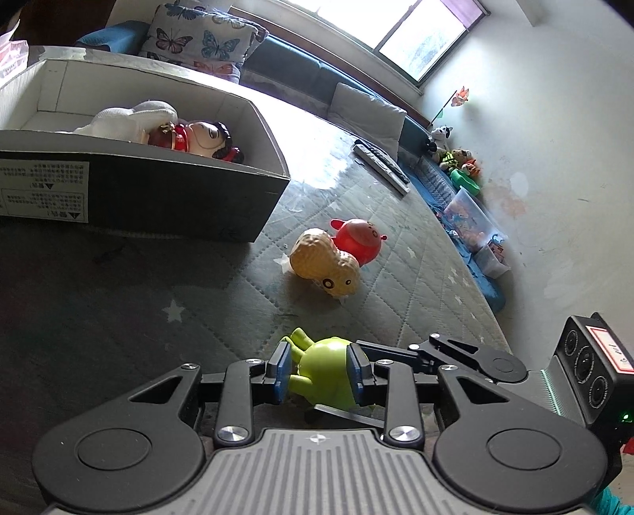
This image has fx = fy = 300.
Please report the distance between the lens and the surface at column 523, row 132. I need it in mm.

1683 millimeters.

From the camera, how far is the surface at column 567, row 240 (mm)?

1412 millimeters.

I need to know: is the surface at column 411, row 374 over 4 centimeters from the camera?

Yes.

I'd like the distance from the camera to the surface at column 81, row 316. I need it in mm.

136 millimeters.

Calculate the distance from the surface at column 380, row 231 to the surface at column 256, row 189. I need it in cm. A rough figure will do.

26 centimeters.

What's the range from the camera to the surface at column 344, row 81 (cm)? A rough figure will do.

173 centimeters.

